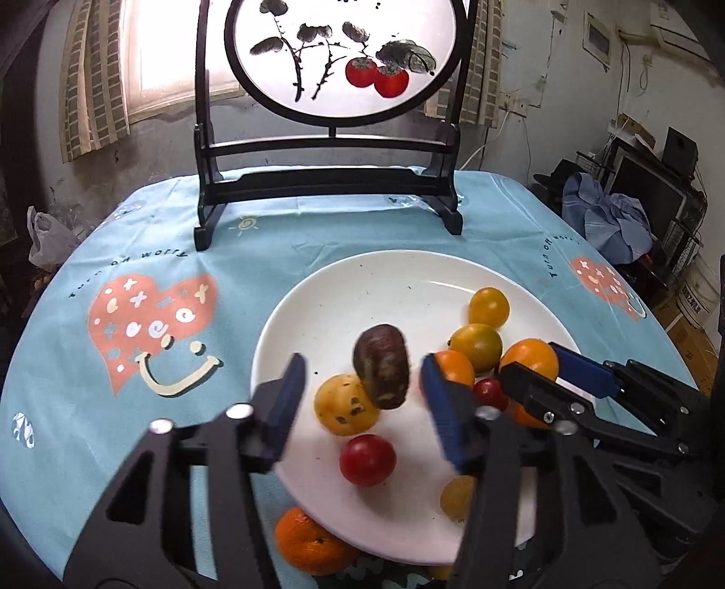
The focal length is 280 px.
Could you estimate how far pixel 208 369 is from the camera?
184 mm

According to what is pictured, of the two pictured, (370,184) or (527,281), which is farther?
(370,184)

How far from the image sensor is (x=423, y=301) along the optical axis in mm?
256

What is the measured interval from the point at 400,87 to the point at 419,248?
0.682ft

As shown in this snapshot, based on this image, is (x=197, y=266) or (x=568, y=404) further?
(x=197, y=266)

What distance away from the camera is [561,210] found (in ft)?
2.964

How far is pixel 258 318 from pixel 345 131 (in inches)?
34.22

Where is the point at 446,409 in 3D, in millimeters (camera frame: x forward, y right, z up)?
(82, 27, -40)

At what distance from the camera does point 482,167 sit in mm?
1012

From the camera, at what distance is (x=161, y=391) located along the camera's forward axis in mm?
158

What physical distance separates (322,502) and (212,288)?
21.0cm

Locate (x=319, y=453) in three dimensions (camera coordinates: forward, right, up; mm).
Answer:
(141, -25, -98)

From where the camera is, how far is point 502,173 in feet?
3.429

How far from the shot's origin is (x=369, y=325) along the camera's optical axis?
9.01 inches

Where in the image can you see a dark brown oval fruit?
(382, 366)

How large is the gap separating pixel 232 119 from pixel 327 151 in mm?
366

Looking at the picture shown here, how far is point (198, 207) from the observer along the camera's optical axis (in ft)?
0.956

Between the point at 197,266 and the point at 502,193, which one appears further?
the point at 502,193
